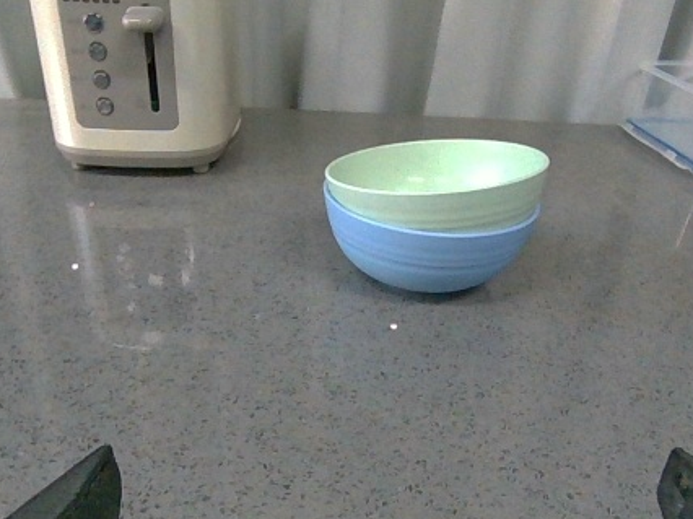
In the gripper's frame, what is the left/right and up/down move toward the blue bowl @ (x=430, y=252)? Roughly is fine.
right by 5 cm, down by 7 cm

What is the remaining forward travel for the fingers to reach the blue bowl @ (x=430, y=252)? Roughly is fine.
~26 cm

